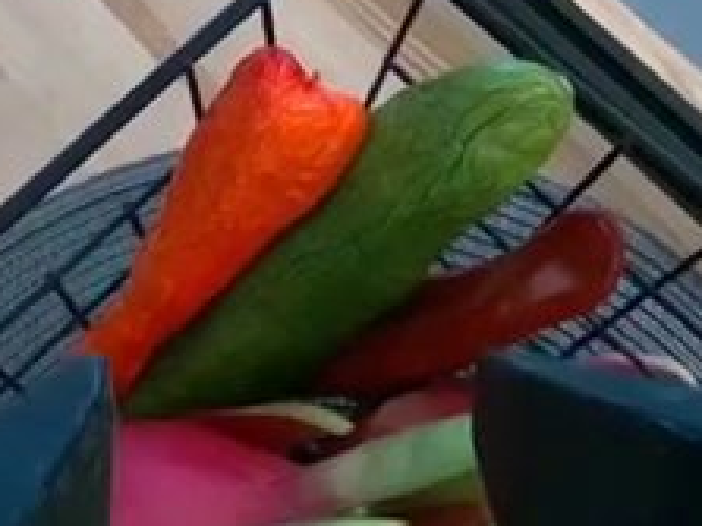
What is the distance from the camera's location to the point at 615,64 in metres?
0.364

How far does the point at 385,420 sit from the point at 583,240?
2.39 inches

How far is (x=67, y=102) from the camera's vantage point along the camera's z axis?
0.354 meters

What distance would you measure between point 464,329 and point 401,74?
14.0 cm

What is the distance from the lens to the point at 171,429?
0.244 m

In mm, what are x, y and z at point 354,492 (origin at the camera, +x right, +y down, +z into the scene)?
(0, 46, 209)

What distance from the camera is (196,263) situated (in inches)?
9.44

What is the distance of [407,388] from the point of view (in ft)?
0.851

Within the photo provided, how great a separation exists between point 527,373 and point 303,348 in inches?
6.35

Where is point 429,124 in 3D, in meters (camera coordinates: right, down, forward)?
(0.016, -0.031, 0.229)

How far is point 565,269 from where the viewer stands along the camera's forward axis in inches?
9.53

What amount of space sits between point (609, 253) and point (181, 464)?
0.348ft

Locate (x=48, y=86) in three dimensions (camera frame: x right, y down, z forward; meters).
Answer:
(-0.109, -0.063, 0.354)

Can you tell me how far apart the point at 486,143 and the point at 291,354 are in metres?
0.072

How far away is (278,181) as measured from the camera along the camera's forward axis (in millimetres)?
230

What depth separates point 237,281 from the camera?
24.9 centimetres

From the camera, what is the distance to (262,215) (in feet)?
0.768

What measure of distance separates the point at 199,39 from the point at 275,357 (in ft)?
0.263
